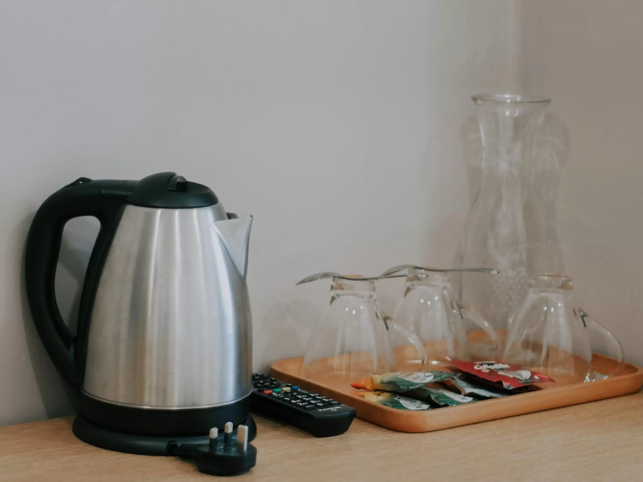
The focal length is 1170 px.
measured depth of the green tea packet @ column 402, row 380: 111.9cm
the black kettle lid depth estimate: 101.1cm
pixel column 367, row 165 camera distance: 129.0cm
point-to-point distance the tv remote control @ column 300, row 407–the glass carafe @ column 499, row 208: 40.1cm
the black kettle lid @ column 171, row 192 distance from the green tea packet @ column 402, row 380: 29.2cm
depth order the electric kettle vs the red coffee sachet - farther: The red coffee sachet
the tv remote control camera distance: 106.1cm
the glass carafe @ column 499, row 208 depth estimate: 133.6cm
